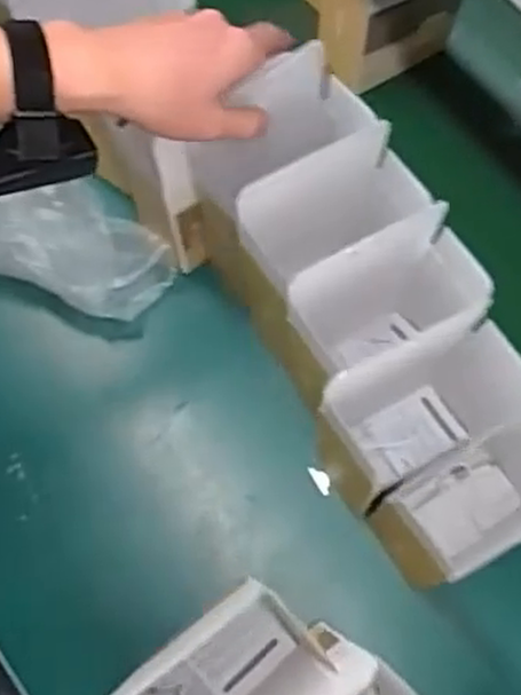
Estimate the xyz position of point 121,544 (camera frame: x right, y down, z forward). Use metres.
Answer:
(-0.115, 0.162, 0.722)

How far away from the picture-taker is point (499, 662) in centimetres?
72.1

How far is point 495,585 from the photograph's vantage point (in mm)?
734

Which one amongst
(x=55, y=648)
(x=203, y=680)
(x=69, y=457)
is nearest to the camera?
(x=203, y=680)

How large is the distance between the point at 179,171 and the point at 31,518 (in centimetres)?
31.8

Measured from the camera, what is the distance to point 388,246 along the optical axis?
554mm

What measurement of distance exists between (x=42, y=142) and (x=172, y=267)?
300 mm

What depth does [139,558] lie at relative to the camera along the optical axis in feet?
2.355

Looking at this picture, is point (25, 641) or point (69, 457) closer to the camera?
point (25, 641)

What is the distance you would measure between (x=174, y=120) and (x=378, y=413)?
0.337 meters

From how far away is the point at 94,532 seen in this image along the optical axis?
2.399 ft

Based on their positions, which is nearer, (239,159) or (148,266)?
(239,159)

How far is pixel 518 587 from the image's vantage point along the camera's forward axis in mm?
728

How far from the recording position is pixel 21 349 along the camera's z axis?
83.2 cm

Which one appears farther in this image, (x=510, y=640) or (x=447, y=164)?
(x=447, y=164)

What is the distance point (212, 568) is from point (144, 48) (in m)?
0.419

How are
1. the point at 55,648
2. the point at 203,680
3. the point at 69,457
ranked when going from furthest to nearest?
the point at 69,457
the point at 55,648
the point at 203,680

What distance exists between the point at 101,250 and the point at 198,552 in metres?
0.272

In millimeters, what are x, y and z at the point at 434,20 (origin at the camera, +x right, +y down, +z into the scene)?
(164, -308, 785)

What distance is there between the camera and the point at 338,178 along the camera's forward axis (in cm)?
57.9

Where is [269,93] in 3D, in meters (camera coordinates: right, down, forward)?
(0.006, -0.181, 0.598)

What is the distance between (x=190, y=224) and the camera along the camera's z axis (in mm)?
706

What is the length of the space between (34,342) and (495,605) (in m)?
0.479
